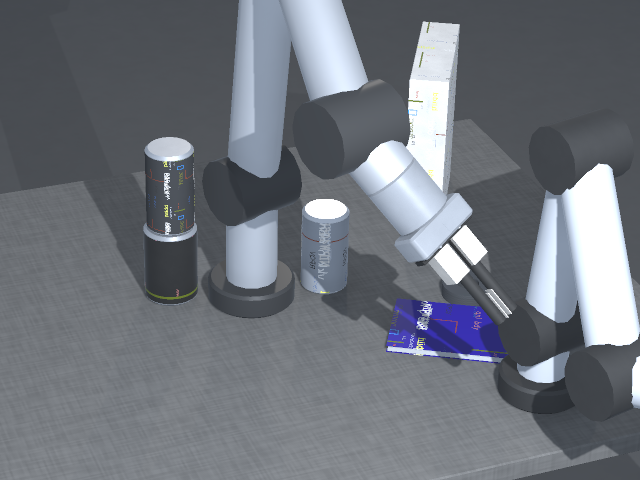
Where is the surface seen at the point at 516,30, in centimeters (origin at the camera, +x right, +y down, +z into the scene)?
(60.2, -64.2, 579.2)

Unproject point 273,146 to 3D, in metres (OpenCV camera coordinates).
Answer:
(-0.061, -0.124, 2.498)

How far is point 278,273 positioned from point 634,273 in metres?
2.080

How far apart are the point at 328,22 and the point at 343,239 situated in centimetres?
50.1

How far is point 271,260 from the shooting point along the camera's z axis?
2600 mm

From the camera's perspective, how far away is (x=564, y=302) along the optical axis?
2.357m

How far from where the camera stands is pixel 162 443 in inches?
92.53

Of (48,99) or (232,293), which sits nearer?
(232,293)

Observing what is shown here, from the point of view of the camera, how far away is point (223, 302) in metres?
2.602

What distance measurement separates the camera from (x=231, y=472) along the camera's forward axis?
2.302m

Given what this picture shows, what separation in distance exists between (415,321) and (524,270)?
22.9 cm

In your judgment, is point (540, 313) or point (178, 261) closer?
point (540, 313)

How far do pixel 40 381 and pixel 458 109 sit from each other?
2996mm

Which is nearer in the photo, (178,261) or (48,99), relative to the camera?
(178,261)

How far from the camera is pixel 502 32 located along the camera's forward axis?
5777 millimetres

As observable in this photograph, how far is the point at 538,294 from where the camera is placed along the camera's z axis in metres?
2.359

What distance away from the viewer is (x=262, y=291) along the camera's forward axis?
260.0 centimetres
